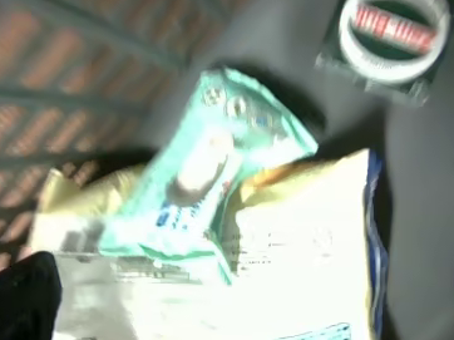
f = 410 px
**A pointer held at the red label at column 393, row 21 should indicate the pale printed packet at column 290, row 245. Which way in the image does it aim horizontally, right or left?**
left

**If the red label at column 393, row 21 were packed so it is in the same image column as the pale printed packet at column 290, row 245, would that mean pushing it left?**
yes

